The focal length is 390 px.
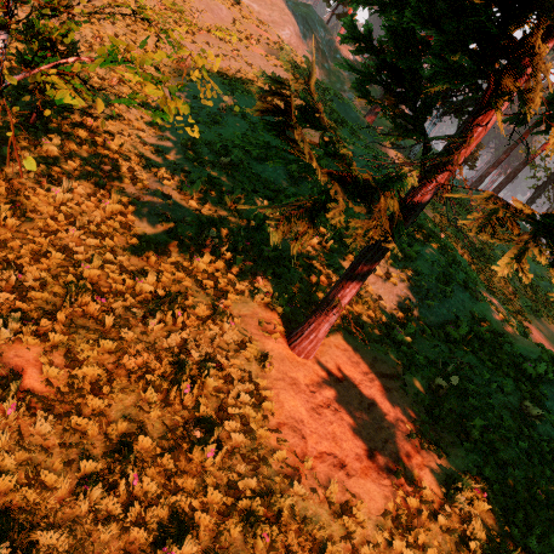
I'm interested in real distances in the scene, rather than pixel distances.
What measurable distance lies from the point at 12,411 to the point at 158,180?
809cm

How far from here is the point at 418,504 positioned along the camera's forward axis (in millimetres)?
7125

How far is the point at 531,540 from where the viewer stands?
24.4ft

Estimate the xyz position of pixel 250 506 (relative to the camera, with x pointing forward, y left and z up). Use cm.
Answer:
(571, 39, -319)

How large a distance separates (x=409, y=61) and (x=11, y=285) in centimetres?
853

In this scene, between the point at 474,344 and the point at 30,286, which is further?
the point at 474,344

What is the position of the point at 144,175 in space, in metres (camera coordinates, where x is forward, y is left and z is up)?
(11.82, 4.17, 3.23)

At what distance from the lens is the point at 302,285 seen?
10321 mm

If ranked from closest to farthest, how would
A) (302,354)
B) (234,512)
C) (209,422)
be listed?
(234,512)
(209,422)
(302,354)

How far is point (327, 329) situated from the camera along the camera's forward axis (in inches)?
327

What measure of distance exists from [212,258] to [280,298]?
217cm

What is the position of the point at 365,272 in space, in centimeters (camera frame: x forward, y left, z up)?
(763, -170, 12)

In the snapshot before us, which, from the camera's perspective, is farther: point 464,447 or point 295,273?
point 295,273

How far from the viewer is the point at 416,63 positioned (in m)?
6.97

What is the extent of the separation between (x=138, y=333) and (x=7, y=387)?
2.15m

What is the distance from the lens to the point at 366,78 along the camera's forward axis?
24.1 ft

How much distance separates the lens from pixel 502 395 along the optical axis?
1025cm

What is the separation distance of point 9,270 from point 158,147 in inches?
302

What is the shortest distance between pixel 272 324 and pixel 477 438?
504 cm

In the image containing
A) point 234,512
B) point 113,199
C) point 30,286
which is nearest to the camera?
point 234,512

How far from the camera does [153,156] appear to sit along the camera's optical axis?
12750mm

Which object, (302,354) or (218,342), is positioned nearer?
(218,342)

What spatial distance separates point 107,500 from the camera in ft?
16.2
